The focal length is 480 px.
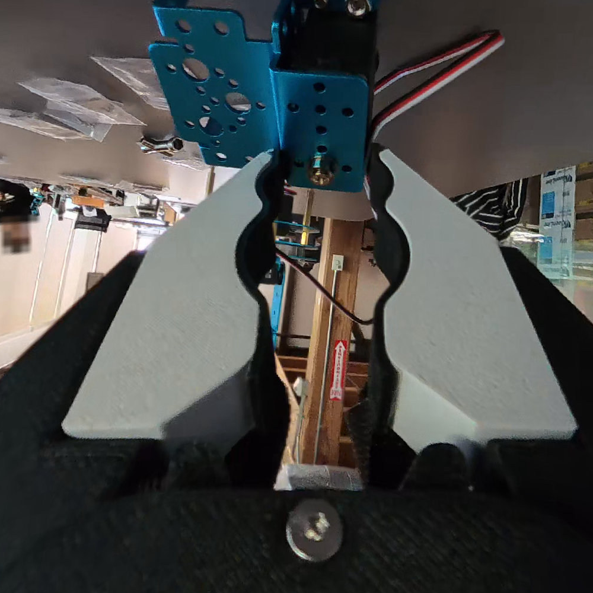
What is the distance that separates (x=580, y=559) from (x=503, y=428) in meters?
0.017

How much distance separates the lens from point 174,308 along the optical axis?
0.086m

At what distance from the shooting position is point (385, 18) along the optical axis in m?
0.134

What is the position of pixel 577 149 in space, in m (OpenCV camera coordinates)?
(0.157, -0.082, 0.243)

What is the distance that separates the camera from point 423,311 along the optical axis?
0.081 metres

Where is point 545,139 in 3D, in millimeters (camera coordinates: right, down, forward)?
(132, -83, 230)

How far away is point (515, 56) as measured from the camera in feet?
0.481

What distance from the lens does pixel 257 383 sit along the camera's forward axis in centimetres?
7.8

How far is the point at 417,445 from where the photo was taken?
0.079m

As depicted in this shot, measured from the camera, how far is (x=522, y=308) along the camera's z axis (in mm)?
81

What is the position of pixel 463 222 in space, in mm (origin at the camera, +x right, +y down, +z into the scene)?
(36, -16, 98)

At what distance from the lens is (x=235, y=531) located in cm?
5.7

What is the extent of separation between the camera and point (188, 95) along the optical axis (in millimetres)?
136
